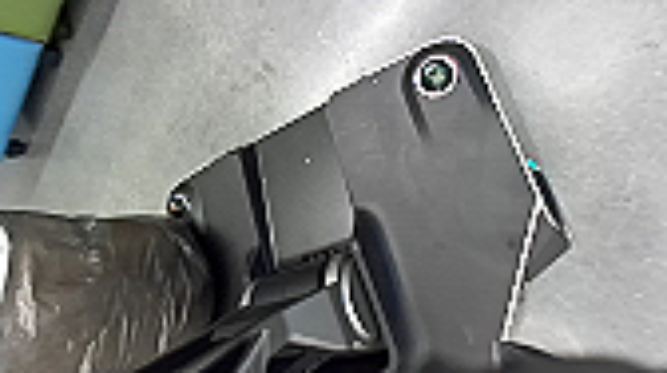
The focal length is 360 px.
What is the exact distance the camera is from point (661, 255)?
23.14 inches

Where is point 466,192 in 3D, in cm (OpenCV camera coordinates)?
(17.1, 0.8, 45.8)

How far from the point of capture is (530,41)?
0.662 metres

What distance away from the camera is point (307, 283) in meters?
0.469

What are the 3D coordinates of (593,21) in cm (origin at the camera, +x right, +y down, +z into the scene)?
(45.1, -28.5, 61.8)

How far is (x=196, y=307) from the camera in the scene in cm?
58.9

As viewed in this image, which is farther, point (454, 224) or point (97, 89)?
point (97, 89)

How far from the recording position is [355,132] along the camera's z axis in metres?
0.541

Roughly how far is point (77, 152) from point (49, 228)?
44.53 inches

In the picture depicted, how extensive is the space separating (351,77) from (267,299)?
0.549 metres

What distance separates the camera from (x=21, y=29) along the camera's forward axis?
116.4 centimetres

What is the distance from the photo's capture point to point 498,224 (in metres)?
0.439

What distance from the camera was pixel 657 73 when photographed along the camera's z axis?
1.910 feet

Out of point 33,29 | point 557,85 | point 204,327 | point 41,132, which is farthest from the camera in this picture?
point 41,132

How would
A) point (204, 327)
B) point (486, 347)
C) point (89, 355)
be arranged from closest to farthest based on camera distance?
point (486, 347)
point (89, 355)
point (204, 327)

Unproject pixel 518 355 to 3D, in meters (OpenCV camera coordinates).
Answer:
(0.052, 0.048, 0.101)

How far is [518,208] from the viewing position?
1.408 feet

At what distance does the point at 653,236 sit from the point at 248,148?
0.716 metres

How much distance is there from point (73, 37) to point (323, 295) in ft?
5.050

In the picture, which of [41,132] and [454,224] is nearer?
[454,224]

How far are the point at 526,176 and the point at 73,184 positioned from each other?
5.323ft

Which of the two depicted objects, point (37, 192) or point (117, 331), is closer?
point (117, 331)

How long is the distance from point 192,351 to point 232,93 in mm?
792
